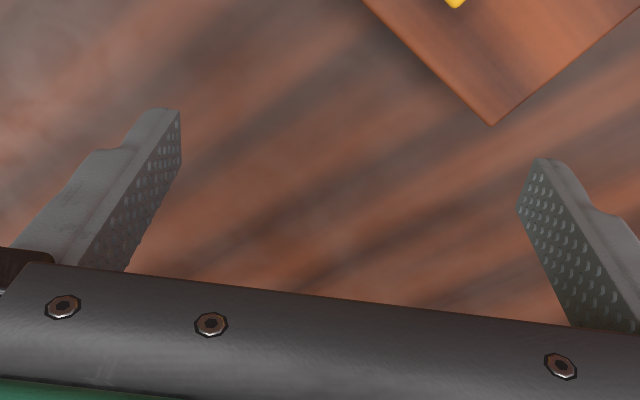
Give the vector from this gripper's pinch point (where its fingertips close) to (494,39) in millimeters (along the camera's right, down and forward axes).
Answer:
(50, -44, 15)

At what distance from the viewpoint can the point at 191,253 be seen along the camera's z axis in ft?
0.92

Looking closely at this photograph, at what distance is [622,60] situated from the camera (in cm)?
21.1

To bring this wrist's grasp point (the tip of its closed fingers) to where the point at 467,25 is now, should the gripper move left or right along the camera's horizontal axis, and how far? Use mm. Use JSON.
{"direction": "right", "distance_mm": 40}

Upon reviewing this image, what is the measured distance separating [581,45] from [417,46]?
0.06 meters

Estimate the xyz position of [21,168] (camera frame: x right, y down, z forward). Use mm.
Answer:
(-149, -16, 254)

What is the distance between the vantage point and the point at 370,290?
29.0 centimetres

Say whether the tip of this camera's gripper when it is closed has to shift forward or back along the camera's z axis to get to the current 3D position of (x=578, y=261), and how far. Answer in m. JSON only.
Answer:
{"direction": "back", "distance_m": 0.037}

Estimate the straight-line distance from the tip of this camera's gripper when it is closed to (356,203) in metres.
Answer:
0.10

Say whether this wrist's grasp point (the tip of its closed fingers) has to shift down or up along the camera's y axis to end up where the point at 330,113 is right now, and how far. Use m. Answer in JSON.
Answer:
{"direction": "up", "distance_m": 0.026}

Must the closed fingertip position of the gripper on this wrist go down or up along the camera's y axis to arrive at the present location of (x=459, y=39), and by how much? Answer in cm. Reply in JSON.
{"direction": "up", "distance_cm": 4.4}

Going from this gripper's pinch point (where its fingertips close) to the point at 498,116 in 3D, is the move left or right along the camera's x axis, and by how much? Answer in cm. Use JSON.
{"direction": "right", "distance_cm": 5.7}

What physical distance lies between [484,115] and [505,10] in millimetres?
39

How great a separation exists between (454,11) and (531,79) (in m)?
0.04

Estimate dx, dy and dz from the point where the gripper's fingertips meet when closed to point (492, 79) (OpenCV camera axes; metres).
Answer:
(0.052, -0.032, 0.024)

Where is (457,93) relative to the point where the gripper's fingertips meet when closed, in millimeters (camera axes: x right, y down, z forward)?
(41, -27, 27)

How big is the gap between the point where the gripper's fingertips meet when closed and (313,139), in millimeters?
77

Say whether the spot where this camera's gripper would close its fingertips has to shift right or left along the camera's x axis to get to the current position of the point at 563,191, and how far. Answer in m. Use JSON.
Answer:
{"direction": "right", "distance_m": 0.057}

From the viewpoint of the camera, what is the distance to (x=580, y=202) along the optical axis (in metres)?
0.14

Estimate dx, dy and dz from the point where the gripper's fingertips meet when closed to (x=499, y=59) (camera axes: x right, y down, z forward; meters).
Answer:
(0.053, -0.038, 0.019)
